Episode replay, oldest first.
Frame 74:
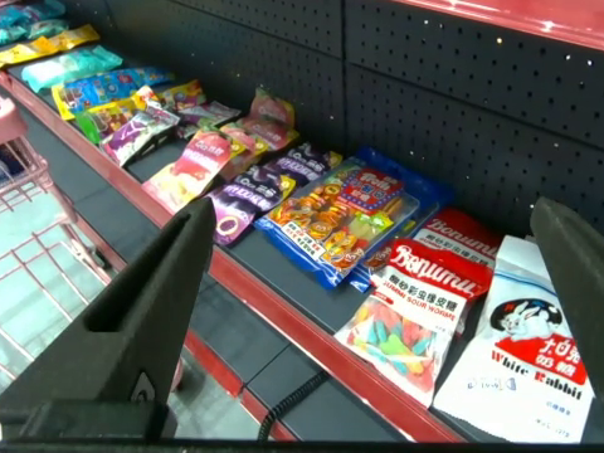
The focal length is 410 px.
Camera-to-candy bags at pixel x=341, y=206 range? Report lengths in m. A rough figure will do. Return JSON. {"result_m": 0.59}
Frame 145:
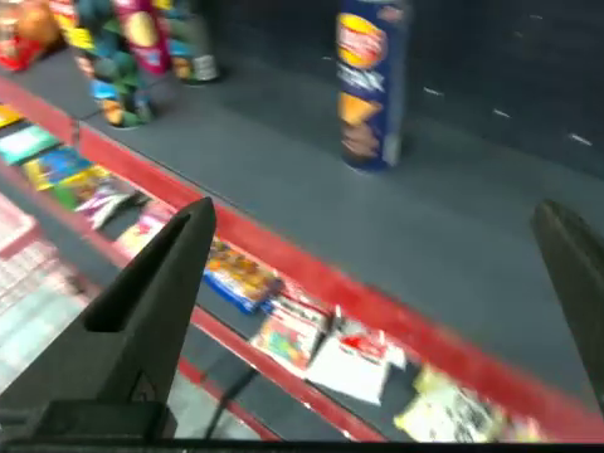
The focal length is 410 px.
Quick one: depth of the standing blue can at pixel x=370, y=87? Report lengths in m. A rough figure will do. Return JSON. {"result_m": 0.40}
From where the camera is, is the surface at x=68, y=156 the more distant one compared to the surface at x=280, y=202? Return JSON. {"result": true}
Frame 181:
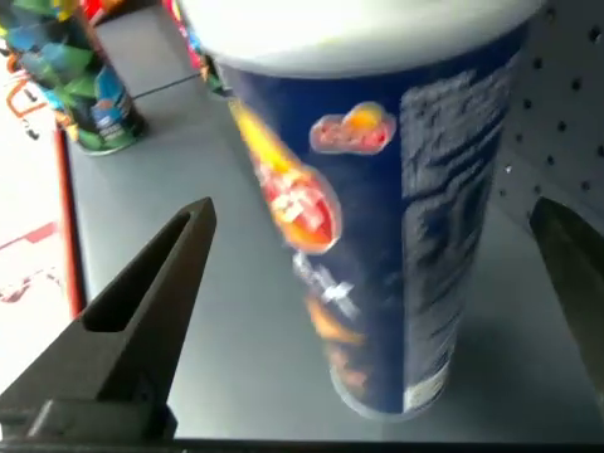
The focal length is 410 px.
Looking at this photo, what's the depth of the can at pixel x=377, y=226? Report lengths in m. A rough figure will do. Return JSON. {"result_m": 0.09}
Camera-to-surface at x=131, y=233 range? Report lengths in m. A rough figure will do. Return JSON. {"result_m": 0.33}
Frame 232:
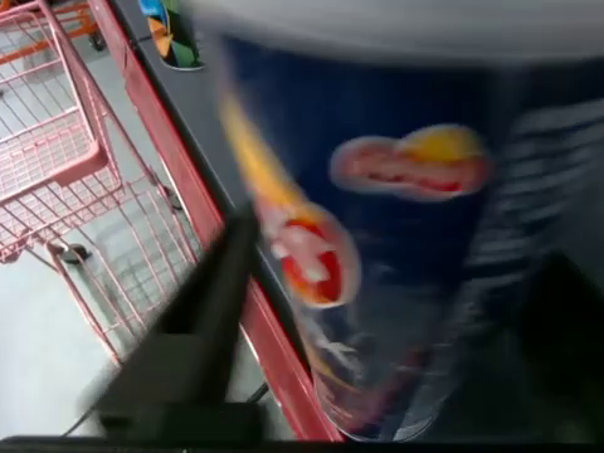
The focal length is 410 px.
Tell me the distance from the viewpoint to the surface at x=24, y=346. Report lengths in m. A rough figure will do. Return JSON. {"result_m": 1.29}
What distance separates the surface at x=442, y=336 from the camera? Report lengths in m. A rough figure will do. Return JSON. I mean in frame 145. {"result_m": 0.34}
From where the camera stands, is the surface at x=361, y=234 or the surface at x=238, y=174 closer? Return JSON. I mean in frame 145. {"result": "surface at x=361, y=234"}
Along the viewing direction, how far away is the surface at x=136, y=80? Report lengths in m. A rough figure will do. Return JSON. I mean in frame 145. {"result_m": 0.55}
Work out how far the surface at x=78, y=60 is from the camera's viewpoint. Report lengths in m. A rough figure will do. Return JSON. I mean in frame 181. {"result_m": 0.34}
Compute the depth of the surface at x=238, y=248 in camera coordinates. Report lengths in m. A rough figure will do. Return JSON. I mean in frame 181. {"result_m": 0.30}
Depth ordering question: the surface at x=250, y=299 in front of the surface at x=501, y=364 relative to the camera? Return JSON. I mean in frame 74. {"result": false}
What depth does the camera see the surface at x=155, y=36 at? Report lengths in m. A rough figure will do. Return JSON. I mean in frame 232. {"result_m": 0.37}
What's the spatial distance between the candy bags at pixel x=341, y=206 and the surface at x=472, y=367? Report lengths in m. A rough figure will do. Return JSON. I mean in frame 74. {"result_m": 0.27}
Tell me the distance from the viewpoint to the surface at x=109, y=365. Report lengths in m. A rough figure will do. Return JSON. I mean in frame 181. {"result_m": 0.07}
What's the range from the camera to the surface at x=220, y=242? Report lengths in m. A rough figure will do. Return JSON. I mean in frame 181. {"result_m": 0.31}
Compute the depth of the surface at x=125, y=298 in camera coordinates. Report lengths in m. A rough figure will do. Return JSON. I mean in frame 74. {"result_m": 0.09}
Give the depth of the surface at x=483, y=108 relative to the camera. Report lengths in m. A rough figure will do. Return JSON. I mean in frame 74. {"result_m": 0.50}
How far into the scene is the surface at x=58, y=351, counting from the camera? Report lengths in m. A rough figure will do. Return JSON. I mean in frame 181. {"result_m": 0.08}
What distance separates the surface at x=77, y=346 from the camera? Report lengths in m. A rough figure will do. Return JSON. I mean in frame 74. {"result_m": 0.08}
